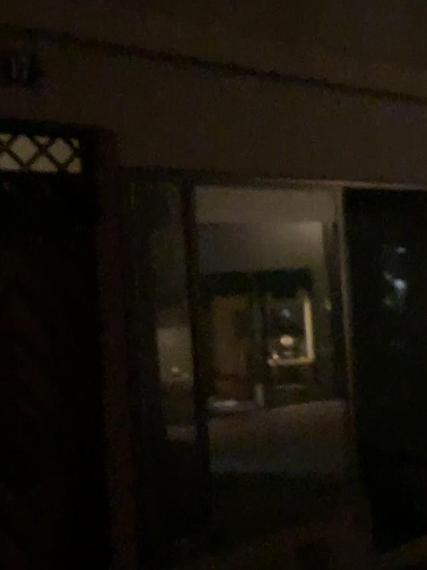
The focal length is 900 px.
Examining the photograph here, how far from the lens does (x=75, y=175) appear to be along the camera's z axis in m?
4.32

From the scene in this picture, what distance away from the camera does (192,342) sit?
4.53 m

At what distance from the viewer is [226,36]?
15.4 ft

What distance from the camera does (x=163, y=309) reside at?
4.39 metres

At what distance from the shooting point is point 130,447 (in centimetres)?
424

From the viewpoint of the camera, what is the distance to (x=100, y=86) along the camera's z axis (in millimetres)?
4148

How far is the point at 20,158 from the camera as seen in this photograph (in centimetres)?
415

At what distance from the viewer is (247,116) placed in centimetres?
483
